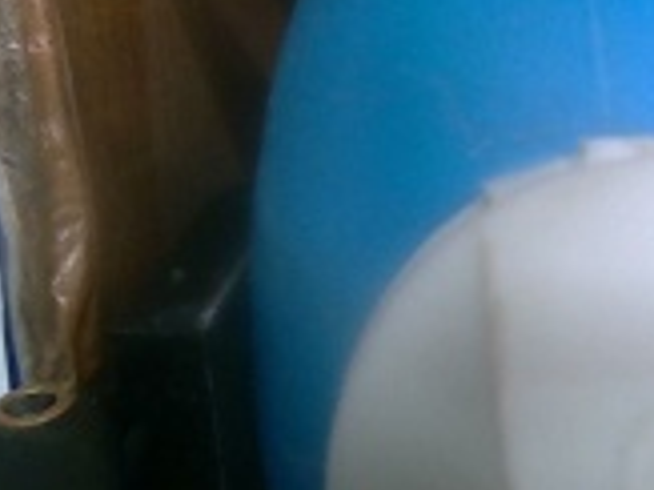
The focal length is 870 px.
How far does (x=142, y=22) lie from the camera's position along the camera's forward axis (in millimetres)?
84

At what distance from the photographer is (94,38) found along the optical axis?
0.09 m

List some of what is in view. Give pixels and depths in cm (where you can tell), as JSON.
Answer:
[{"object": "brown box walls", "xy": [66, 30], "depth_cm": 8.0}, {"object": "blue bottle", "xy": [559, 30]}]

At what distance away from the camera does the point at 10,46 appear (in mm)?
76

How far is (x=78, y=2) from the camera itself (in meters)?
0.08

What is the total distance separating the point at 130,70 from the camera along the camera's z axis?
0.265 feet
